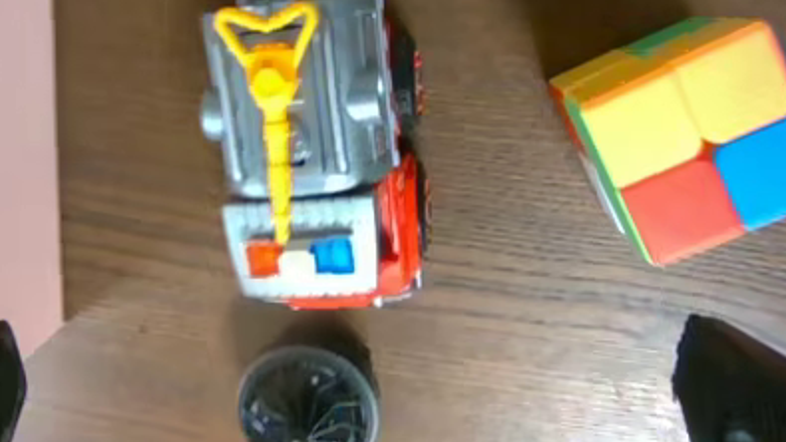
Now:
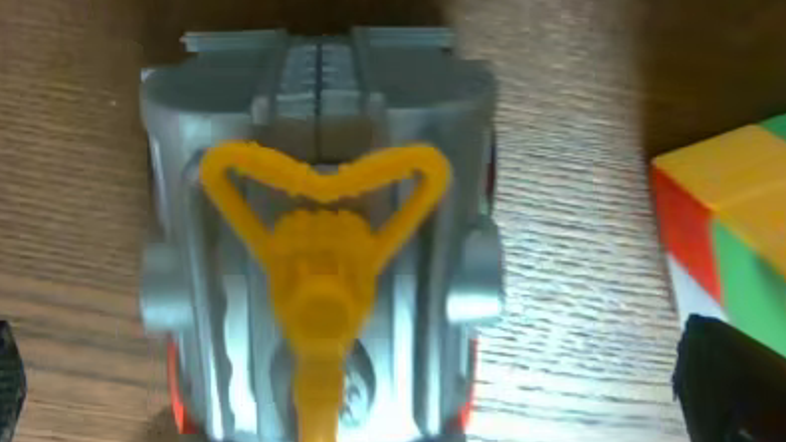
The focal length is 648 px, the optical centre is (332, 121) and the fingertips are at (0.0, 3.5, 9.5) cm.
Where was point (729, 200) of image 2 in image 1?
[573, 85]
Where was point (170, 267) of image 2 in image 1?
[215, 99]
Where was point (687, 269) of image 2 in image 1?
[582, 154]
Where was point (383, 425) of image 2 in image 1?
[322, 178]
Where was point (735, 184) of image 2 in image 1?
[580, 76]
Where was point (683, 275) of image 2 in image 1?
[585, 162]
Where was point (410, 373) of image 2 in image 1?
[334, 146]
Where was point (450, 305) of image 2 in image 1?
[350, 106]
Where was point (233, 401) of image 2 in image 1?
[244, 163]
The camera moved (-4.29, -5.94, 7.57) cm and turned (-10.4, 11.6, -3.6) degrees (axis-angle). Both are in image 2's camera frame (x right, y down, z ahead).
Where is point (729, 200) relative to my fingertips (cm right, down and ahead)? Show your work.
Same point in image 1: (573, 85)
Lens distortion: small
With the camera's turn undone = (573, 85) rotated by (10.4, -11.6, 3.6) degrees = (441, -20)
Shift in x = 441 - 729 = -288 px
Pixels from centre = 441 - 332 = 109 px
Depth = (focal length * move right - pixels from centre * move ahead) / shift = (648 * (-4.29) - 109 * 7.57) / (-288) = (-2779.92 - 825.13) / (-288) = -3605.05 / (-288) = 12.5 cm
Right of the camera = (x - centre x) * depth / focal length = (729 - 332) * 12.5 / 648 = 7.7 cm
Down from the camera = (y - centre y) * depth / focal length = (200 - 121) * 12.5 / 648 = 1.5 cm
Offset = (right, down, depth) - fingertips = (7.7, 1.5, 12.5) - (0.0, 3.5, 9.5) = (7.7, -2.0, 3.0) cm
Between the fingers? no
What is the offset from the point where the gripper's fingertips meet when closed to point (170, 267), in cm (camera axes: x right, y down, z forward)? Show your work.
Same point in image 1: (215, 99)
Lens distortion: small
With the camera's turn undone = (215, 99) rotated by (10.4, -11.6, 3.6) degrees = (73, -39)
Shift in y = -39 - 267 = -306 px
Pixels from centre = -39 - 121 = -160 px
Depth = (focal length * move down - pixels from centre * move ahead) / shift = (648 * (-5.94) - (-160) * 7.57) / (-306) = (-3849.12 - (-1211.2)) / (-306) = -2637.92 / (-306) = 8.6 cm
Right of the camera = (x - centre x) * depth / focal length = (170 - 332) * 8.6 / 648 = -2.1 cm
Down from the camera = (y - centre y) * depth / focal length = (267 - 121) * 8.6 / 648 = 1.9 cm
Offset = (right, down, depth) - fingertips = (-2.1, 1.9, 8.6) - (0.0, 3.5, 9.5) = (-2.1, -1.6, -0.9) cm
Between the fingers? maybe
